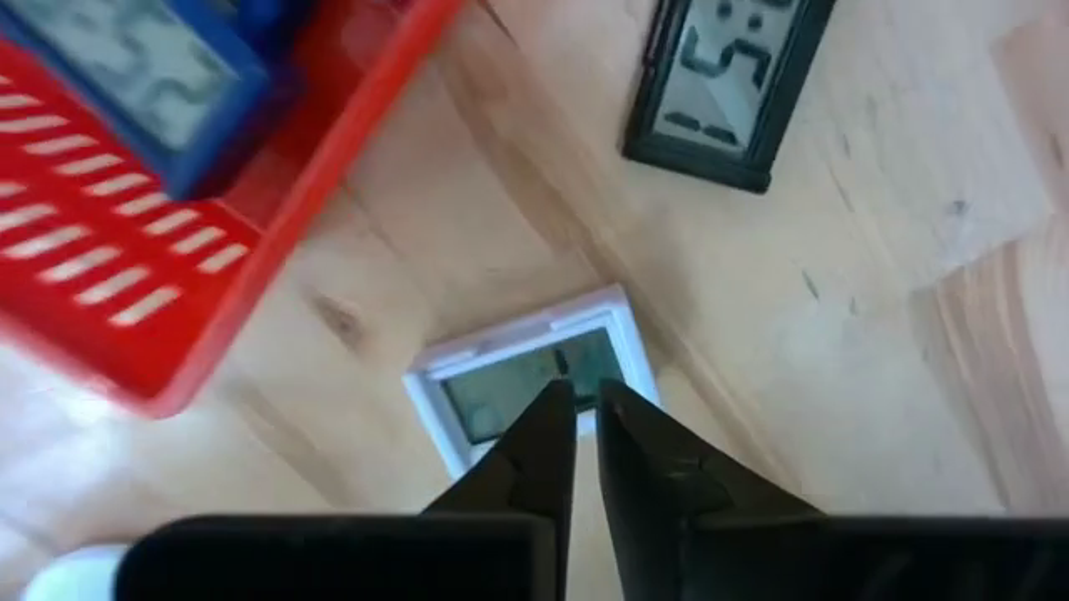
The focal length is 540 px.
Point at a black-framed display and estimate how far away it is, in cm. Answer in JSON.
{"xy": [729, 52], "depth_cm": 11.4}
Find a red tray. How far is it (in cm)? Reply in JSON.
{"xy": [139, 272], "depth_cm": 11.0}
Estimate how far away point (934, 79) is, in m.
0.12
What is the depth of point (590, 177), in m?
0.14
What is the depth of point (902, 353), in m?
0.15
